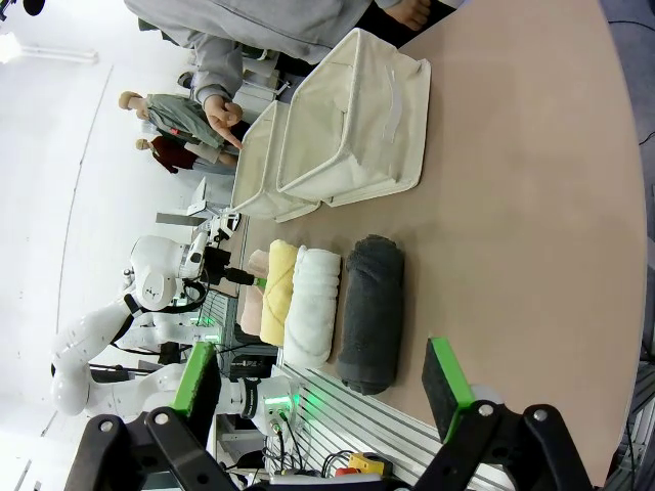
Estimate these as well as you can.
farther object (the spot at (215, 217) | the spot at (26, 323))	spot at (26, 323)
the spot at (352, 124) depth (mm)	451
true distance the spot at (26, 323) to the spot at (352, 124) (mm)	5290
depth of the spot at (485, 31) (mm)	417
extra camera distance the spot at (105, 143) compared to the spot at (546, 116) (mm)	4149
